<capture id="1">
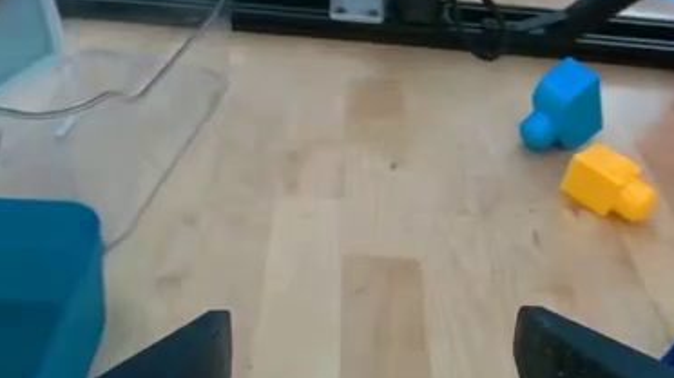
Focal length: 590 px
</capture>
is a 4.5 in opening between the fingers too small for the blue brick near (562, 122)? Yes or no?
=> no
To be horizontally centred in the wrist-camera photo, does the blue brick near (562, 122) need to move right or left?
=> left
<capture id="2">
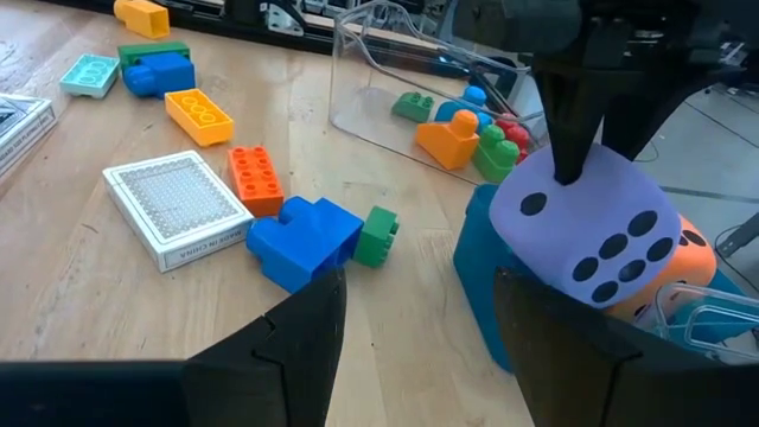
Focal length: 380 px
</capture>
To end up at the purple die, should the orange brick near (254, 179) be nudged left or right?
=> right
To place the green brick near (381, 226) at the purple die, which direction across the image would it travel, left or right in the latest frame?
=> right
